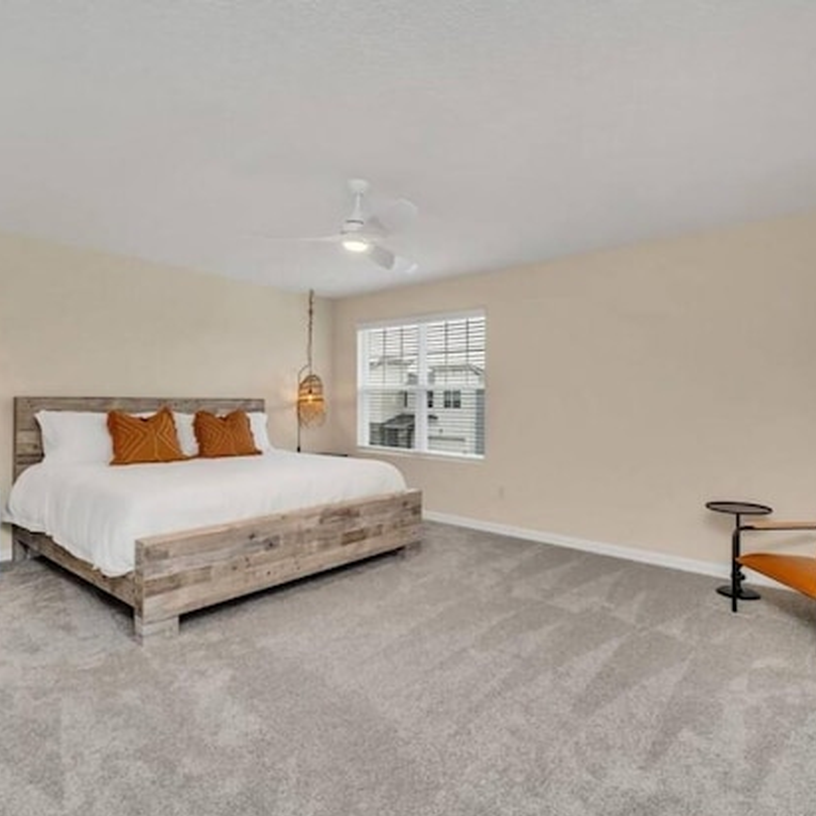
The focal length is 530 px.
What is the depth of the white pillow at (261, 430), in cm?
494.5
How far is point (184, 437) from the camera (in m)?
4.422
